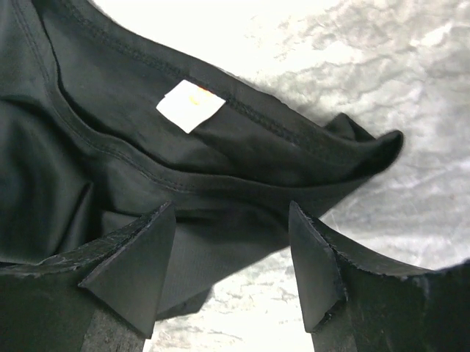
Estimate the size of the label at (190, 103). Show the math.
Physical span ≈ 2.4 cm
Endpoints: (174, 123), (203, 89)
Span in pixels = √((203 - 174)² + (123 - 89)²) = 45 px
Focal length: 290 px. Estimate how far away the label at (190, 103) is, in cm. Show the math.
Distance from the camera = focal length · physical span / span in pixels = 290 · 2.4 / 45 = 15.5 cm
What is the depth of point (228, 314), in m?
0.20
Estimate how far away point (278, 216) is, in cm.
16.6
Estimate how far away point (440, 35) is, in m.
0.13
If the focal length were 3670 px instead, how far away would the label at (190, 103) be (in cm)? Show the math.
Distance from the camera = focal length · physical span / span in pixels = 3670 · 2.4 / 45 = 195.7 cm
